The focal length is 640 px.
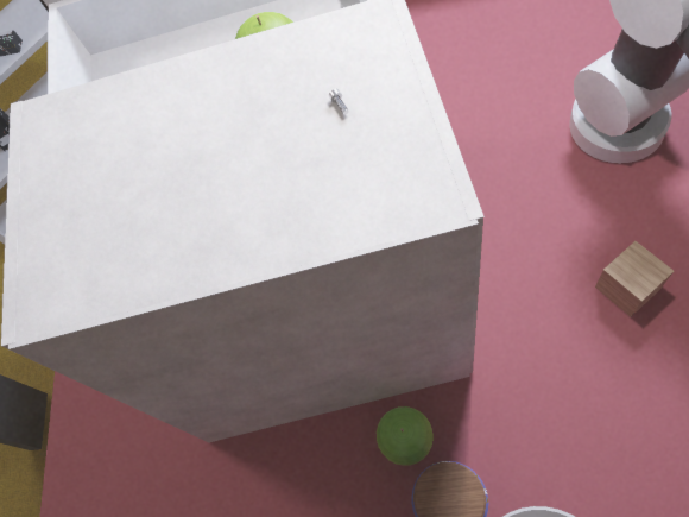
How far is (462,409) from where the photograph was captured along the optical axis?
753 mm

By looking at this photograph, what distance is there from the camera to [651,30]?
2.117 feet

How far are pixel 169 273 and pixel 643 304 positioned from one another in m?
0.581

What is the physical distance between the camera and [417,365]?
0.679 meters

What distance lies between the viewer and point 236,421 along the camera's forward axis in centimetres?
72.4

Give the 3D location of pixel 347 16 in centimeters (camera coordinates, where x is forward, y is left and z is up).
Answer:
(51.4, -0.2, 19.6)

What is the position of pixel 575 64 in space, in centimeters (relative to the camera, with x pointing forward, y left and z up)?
(93.4, -33.9, 28.4)

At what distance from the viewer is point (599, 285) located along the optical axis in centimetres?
77.7

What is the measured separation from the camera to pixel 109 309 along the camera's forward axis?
1.427 feet

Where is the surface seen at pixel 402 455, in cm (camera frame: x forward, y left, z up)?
(69.4, -6.3, -21.4)

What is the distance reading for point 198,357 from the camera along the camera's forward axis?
523mm

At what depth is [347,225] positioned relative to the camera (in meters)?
0.433

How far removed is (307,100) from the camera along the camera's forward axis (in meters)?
0.484
